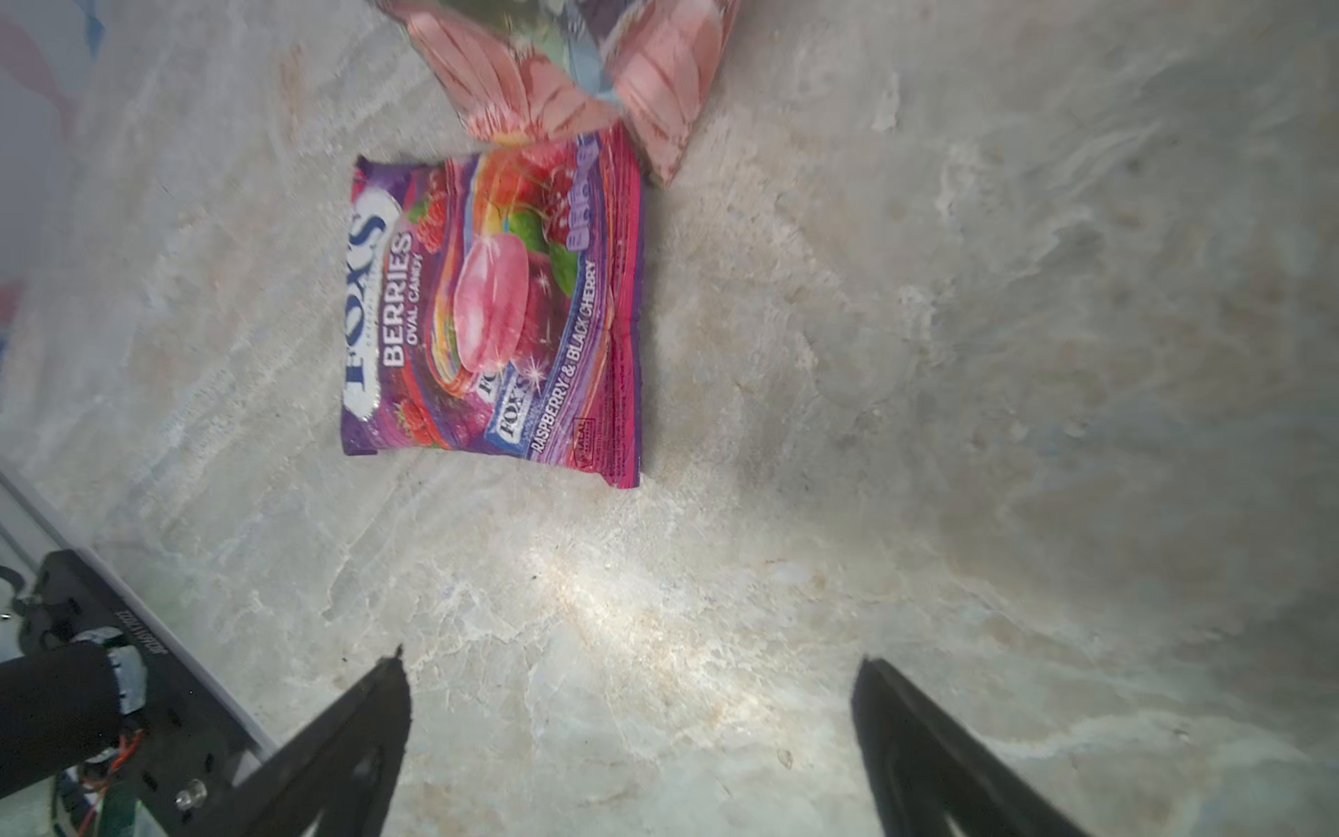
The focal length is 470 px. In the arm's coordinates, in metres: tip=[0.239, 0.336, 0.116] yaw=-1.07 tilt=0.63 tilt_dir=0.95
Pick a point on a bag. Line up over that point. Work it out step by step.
Bag: at (495, 245)
Where the gripper would land: (704, 575)
Offset right in the picture ≈ -0.074 m
Offset up in the picture ≈ 0.124 m
Picture right, in the arm's axes = (cos(yaw), sin(yaw)) = (cos(-1.07), sin(-1.07)) = (0.480, -0.877)
Picture up, in the arm's axes = (-sin(yaw), cos(yaw)) = (0.877, 0.480)
Move = offset right × picture right + offset up × picture up = -0.074 × (0.480, -0.877) + 0.124 × (0.877, 0.480) = (0.073, 0.124) m
Goal = tip + move = (0.239, 0.336) + (0.073, 0.124) = (0.312, 0.460) m
Length of the move = √(0.073² + 0.124²) = 0.144 m
Lined up to begin with (within 0.02 m)? 0.144 ≥ 0.02, so no
